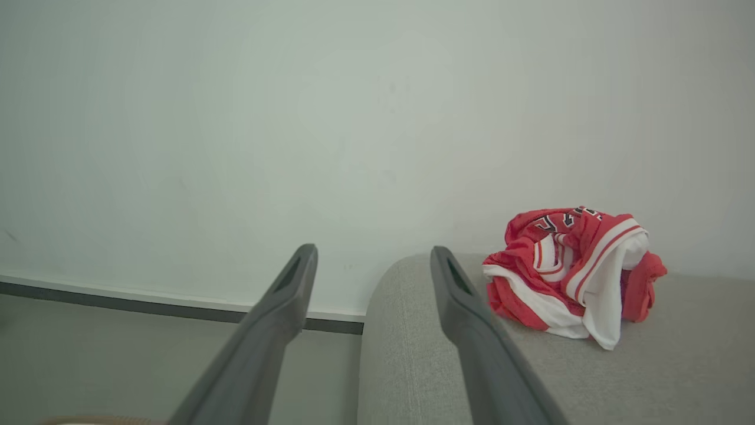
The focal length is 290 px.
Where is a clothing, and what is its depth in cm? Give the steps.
Pixel: (565, 272)
Endpoints: (555, 334), (591, 209)
Span in the image = √((591 - 555)² + (334 - 209)²) = 130 px
Real span ≈ 13.8 cm
Distance from the camera = focal length · real span / span in the image = 290 · 13.8 / 130 = 30.8 cm
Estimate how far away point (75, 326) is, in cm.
63.8
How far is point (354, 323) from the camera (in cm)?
70.4
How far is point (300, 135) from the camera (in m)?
0.539
